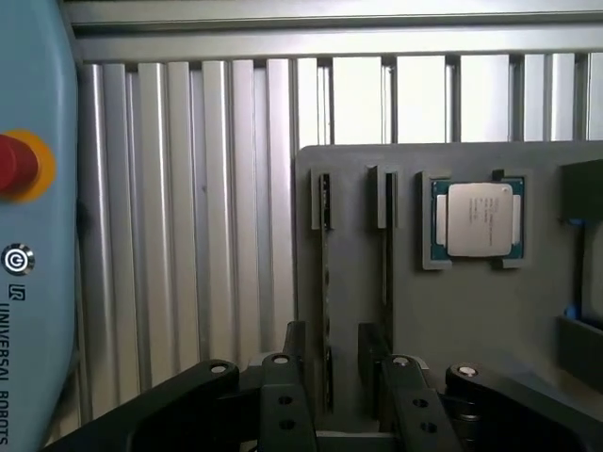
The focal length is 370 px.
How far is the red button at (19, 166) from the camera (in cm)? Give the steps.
Physical size ≈ 2.4 cm
Edge pixels: (19, 140), (19, 188)
Size in the image = 188 - 140 = 48 px
Distance = focal length × physical size / size in the image = 370 × 2.4 / 48 = 18.5 cm
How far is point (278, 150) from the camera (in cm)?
23.5
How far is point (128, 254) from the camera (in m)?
0.238
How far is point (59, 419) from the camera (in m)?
0.242
